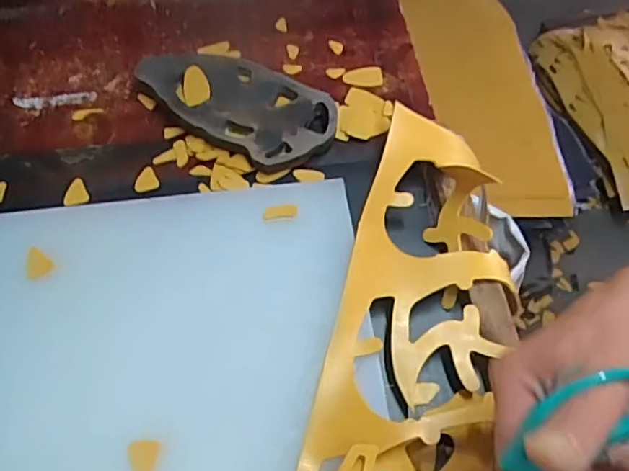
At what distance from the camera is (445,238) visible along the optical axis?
528 mm

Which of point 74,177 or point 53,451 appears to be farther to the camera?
point 74,177

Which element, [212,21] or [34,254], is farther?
[212,21]

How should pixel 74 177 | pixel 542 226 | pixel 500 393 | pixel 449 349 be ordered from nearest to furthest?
1. pixel 500 393
2. pixel 449 349
3. pixel 74 177
4. pixel 542 226

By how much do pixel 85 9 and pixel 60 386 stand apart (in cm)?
48.1

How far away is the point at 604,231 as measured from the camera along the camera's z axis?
1.51m

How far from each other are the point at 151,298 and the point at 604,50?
5.217 feet

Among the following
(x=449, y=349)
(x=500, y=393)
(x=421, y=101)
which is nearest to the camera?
(x=500, y=393)

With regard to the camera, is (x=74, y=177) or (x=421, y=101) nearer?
(x=74, y=177)

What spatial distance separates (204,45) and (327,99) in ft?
0.62

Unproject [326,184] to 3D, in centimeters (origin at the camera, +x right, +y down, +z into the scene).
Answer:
(1.2, -5.0, 55.2)

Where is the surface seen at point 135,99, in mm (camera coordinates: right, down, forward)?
(-205, -156, 641)

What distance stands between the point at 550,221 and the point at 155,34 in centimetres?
95.9

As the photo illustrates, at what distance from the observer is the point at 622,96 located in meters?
1.53

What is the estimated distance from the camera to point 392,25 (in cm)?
69.3

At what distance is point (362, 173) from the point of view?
59.4cm

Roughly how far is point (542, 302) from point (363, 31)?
1022 mm

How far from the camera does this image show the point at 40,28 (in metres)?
0.69

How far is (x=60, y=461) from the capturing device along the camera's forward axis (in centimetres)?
49.1

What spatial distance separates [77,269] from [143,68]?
24.0 centimetres

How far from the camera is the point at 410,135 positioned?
0.55 metres

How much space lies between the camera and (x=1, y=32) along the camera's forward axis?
69.0 centimetres

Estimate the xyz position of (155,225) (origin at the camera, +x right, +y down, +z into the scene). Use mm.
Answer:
(-150, -10, 526)
